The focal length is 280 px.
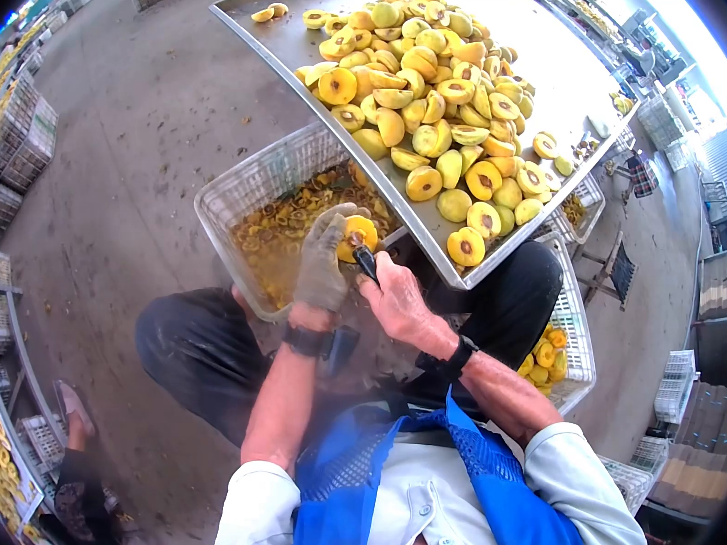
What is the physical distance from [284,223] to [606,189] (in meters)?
1.745

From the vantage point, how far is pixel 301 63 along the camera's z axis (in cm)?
51.6

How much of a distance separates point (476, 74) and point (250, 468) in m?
0.754

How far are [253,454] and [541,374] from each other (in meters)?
0.862

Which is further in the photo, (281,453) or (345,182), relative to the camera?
(345,182)

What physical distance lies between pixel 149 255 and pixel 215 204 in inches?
14.42

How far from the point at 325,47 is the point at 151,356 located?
67.5 cm

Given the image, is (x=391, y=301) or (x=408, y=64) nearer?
(x=391, y=301)

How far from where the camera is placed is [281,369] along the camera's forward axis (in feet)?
1.118

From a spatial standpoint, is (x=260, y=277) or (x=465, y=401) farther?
(x=260, y=277)

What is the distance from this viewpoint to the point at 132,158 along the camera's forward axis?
0.803 metres

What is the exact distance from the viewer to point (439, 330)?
0.353 m

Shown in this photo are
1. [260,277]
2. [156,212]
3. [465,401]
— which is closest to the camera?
[465,401]

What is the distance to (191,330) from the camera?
1.045ft

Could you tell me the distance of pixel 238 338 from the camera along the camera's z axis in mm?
409

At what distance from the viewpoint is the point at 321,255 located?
1.187 ft

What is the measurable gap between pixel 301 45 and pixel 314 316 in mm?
668

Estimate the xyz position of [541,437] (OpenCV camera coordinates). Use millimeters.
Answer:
(220, 199, 249)

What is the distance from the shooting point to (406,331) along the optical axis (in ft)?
1.146

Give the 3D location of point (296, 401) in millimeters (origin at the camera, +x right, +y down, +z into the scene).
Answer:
(-87, 170, 335)

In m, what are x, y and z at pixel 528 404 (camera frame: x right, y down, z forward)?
(0.215, 0.168, 0.289)

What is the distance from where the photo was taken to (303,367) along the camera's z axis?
352 mm

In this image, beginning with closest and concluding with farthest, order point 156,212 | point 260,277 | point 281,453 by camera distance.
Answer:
point 281,453, point 260,277, point 156,212
